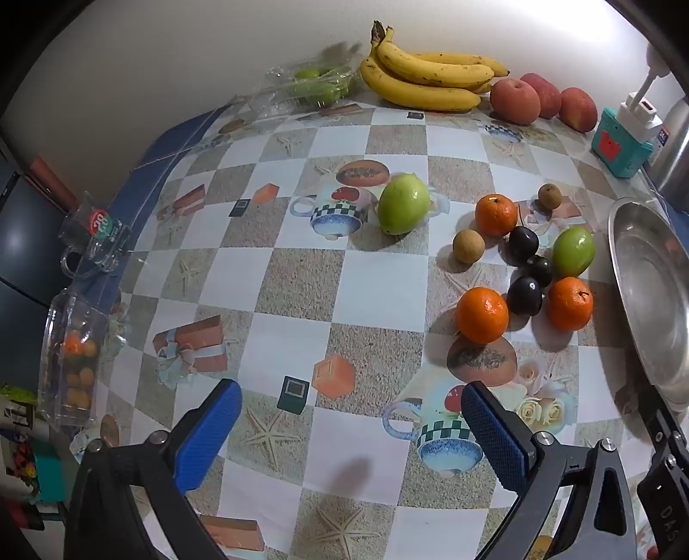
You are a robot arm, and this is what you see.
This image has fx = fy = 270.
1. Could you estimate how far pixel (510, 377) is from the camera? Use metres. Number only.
0.156
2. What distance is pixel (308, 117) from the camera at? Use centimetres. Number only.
30.7
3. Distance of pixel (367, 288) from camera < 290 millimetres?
Yes
